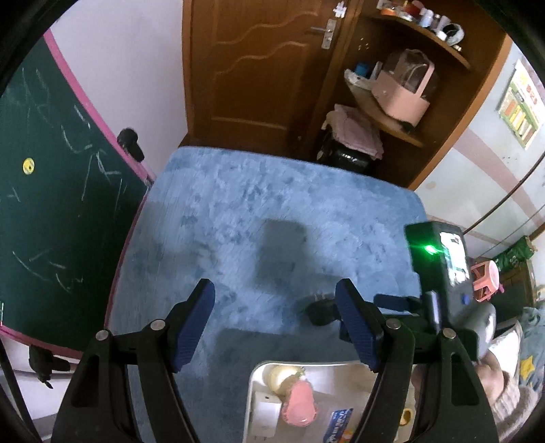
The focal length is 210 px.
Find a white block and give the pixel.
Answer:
(266, 414)

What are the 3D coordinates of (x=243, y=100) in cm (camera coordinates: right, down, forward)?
(-18.5, -78.4, 110.7)

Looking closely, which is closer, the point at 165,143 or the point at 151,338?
the point at 151,338

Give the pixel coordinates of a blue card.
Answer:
(339,424)

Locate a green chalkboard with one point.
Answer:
(51,170)

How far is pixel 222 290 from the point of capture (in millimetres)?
292

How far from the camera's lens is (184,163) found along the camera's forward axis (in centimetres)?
39.9

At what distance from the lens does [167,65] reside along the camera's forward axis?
0.718 m

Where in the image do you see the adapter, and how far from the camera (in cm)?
(322,312), 27.8 cm

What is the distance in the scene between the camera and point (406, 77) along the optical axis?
0.501 meters

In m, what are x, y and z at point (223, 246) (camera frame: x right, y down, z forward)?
(-0.078, 0.030, 0.326)

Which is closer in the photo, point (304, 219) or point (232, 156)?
point (304, 219)

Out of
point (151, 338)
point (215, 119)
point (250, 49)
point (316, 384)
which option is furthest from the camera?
point (215, 119)

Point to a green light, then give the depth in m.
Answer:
(431, 249), 0.115 m

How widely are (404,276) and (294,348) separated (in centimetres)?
25.7

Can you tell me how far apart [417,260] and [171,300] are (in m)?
0.304

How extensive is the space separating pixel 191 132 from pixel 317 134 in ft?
2.878

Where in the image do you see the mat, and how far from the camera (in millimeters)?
(255, 204), 375 millimeters

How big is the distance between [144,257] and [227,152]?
0.277 metres

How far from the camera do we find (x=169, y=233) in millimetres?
320

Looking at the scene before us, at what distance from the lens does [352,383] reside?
24.2cm

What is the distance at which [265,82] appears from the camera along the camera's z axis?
3.253 feet

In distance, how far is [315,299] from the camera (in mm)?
306
